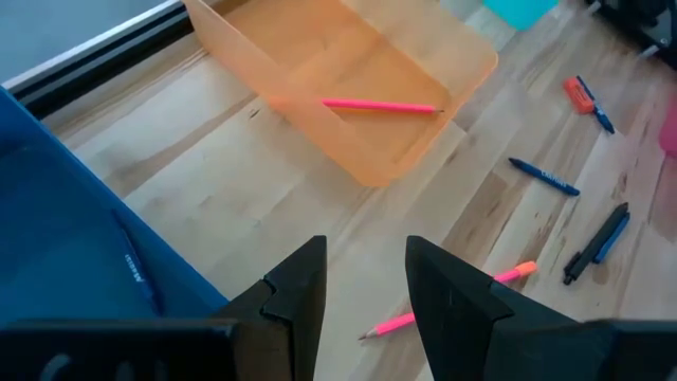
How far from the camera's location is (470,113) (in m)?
0.40

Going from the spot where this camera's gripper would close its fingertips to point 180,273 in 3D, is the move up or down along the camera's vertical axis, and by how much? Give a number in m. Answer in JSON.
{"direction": "down", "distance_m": 0.039}

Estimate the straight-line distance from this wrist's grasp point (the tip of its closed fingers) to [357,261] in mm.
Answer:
193

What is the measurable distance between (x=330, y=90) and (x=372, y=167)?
11.6 cm

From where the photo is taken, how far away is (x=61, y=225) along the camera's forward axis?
0.825 feet

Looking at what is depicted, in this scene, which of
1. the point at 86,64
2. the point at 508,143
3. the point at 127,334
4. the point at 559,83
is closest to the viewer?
the point at 127,334

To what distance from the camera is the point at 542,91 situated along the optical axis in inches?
17.39

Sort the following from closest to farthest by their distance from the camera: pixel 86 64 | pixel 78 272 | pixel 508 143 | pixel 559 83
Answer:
pixel 78 272 → pixel 86 64 → pixel 508 143 → pixel 559 83

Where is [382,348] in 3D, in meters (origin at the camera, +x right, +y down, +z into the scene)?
(0.034, 0.125, 0.276)

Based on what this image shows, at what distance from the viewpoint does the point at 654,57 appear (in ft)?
1.75

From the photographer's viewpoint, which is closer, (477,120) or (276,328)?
(276,328)

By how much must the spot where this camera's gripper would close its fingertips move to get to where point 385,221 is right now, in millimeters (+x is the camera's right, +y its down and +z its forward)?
(31, 7, 210)

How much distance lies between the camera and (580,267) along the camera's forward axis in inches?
13.59

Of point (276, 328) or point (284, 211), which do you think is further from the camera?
point (284, 211)

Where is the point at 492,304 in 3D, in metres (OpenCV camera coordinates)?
(0.028, 0.021, 0.064)

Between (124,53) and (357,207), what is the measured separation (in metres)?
0.25

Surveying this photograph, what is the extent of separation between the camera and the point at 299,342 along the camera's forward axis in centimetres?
6.4

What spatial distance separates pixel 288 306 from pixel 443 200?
0.30 metres

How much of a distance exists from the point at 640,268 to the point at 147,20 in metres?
0.57

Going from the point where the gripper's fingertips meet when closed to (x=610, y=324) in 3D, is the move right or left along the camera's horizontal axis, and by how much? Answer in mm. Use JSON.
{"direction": "right", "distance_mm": 19}

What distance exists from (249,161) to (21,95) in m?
0.18

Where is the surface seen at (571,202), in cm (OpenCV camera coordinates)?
(26.0, 1.0, 38.3)

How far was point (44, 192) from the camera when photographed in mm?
256

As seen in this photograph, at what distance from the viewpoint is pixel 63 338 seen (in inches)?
1.34

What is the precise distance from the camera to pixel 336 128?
28.0cm

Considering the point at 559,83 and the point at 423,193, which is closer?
the point at 423,193
